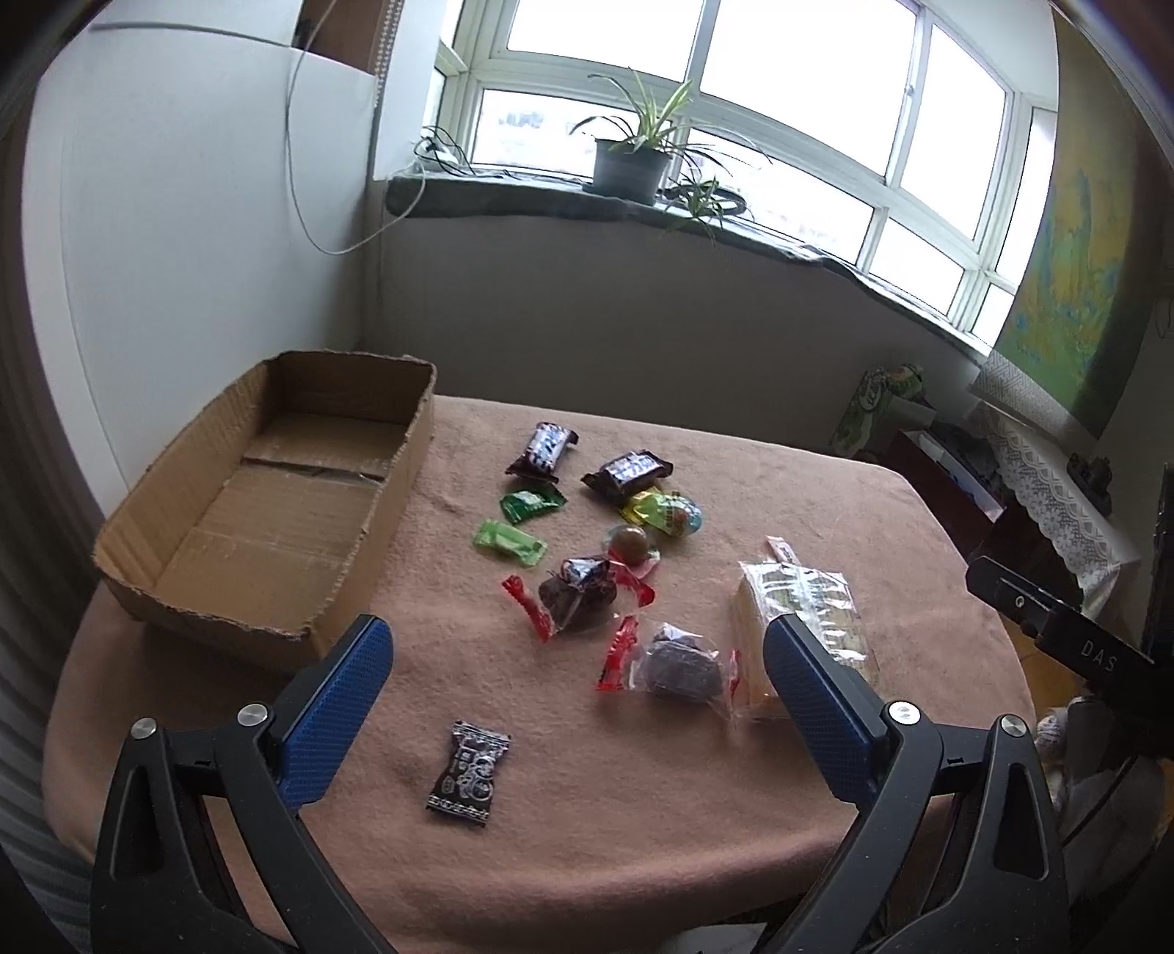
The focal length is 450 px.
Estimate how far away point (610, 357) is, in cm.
85.7
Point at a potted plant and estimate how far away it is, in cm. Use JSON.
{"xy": [630, 166], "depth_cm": 66.1}
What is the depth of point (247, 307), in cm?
37.1
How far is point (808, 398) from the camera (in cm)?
94.4
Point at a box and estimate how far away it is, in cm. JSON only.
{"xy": [257, 505], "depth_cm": 26.6}
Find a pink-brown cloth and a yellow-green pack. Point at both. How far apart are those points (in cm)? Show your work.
Pink-brown cloth: pixel (660, 843), depth ~ 16.5 cm
Yellow-green pack: pixel (664, 511), depth ~ 33.2 cm
Offset in the image plane ~ 15.5 cm
Depth offset = 33.2 - 16.5 = 16.7 cm
Straight-line distance = sqrt(offset in the image plane**2 + depth offset**2) = sqrt(15.5**2 + 16.7**2) = 22.8 cm
